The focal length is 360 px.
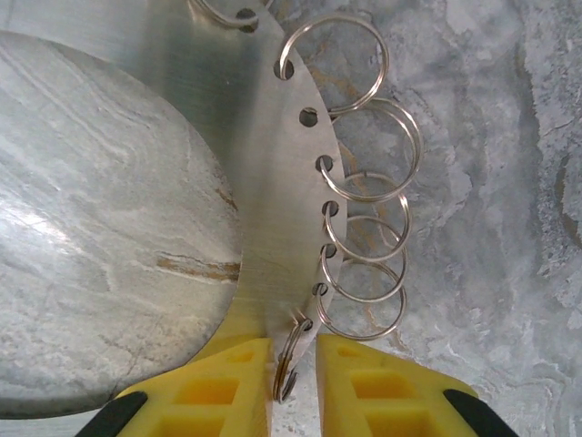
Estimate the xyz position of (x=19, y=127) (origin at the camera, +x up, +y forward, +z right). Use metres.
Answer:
(0.018, 0.068, -0.053)

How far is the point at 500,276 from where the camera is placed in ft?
0.396

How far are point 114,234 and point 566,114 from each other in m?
0.129

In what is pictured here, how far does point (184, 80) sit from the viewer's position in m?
0.072

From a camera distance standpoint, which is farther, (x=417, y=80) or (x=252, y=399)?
(x=417, y=80)

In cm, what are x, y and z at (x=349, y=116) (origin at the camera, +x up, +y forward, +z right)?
(2.5, 8.6, 1.4)

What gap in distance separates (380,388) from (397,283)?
42mm

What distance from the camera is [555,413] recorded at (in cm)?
16.3

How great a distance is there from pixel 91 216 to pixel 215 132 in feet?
0.108

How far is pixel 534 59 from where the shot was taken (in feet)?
0.312

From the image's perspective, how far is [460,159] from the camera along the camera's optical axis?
100 millimetres

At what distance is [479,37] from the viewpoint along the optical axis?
0.088 metres

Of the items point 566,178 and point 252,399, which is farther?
point 566,178

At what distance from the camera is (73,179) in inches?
2.92

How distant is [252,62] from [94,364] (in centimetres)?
8.3

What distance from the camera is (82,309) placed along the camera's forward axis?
84 mm

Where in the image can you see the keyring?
(334, 184)
